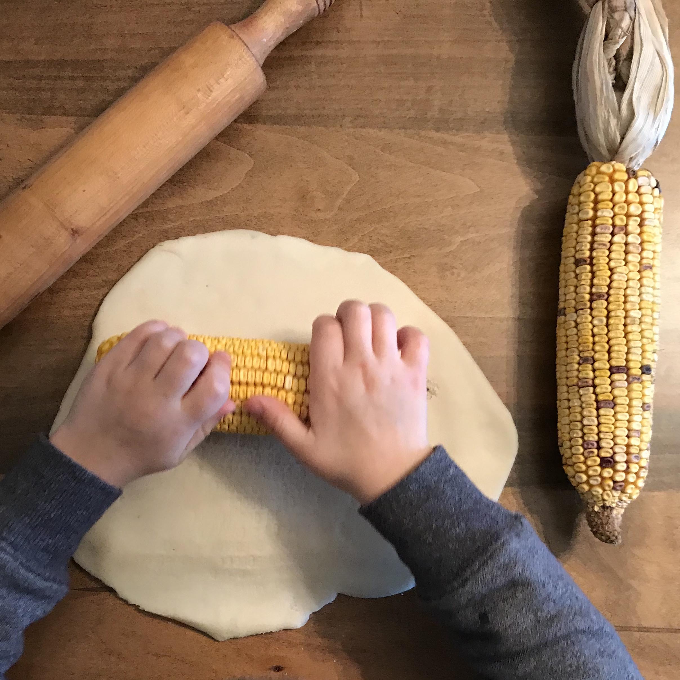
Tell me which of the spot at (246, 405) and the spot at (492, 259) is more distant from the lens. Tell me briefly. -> Looks like the spot at (492, 259).
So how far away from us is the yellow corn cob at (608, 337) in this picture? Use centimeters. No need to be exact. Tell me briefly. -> Roughly 36 centimetres.
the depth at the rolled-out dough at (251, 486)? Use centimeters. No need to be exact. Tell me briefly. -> 37 centimetres.
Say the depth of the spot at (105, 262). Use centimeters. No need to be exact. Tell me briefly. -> Looks like 39 centimetres.
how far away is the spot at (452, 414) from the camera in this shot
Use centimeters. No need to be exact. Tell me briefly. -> Roughly 38 centimetres from the viewpoint.
